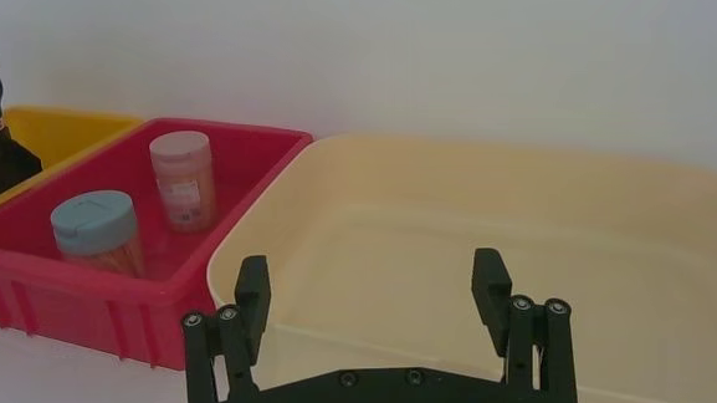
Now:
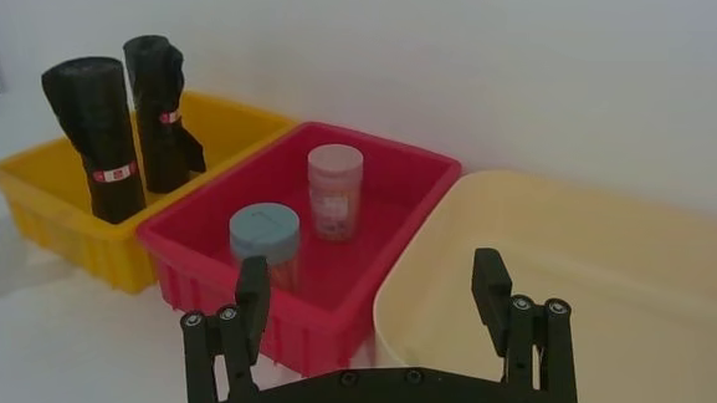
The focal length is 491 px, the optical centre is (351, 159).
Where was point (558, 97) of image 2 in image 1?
[385, 57]
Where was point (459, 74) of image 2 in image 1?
[293, 47]
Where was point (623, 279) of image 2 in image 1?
[469, 219]
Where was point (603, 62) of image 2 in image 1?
[417, 18]
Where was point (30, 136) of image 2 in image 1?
out of view
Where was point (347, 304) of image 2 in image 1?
[182, 271]
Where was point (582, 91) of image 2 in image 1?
[404, 48]
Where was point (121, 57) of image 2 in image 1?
out of view
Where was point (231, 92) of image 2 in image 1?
[70, 100]
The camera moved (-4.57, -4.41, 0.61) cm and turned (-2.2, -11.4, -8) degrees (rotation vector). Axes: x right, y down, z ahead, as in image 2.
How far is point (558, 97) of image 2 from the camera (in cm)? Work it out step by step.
Same point in image 1: (385, 57)
Lens distortion: small
With the camera's turn undone = (385, 57) rotated by (2.2, 11.4, 8) degrees = (502, 46)
Shift in x = 502 - 558 = -56 px
Pixels from centre = 502 - 351 = 151 px
Depth = (focal length × move right - pixels from centre × move ahead) / shift = (491 × (-4.57) - 151 × 0.61) / (-56) = (-2243.87 - 92.11) / (-56) = -2335.98 / (-56) = 41.7 cm
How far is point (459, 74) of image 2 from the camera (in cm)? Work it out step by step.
Same point in image 1: (293, 47)
Lens distortion: small
With the camera's turn undone = (293, 47) rotated by (2.2, 11.4, 8) degrees = (408, 27)
Shift in x = 408 - 459 = -51 px
Pixels from centre = 408 - 351 = 57 px
Depth = (focal length × move right - pixels from centre × move ahead) / shift = (491 × (-4.57) - 57 × 0.61) / (-51) = (-2243.87 - 34.77) / (-51) = -2278.64 / (-51) = 44.7 cm
